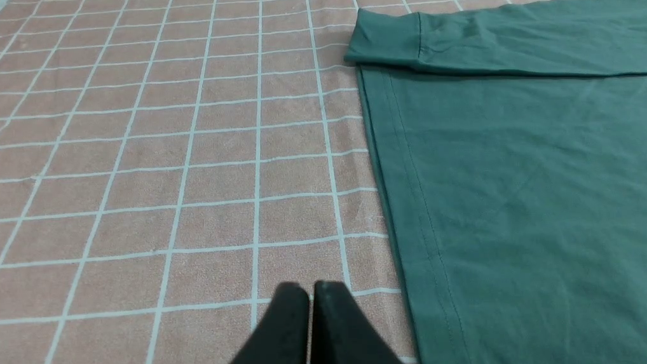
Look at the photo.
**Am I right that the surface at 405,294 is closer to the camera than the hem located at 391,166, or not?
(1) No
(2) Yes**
2

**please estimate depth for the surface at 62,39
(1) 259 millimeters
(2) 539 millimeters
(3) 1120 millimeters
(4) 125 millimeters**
2

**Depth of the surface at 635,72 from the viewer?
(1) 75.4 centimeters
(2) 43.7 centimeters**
2

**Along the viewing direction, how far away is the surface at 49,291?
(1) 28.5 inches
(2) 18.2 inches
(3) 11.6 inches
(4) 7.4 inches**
3

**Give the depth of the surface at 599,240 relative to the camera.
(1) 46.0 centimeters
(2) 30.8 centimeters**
2

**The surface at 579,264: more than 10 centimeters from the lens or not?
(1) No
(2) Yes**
2

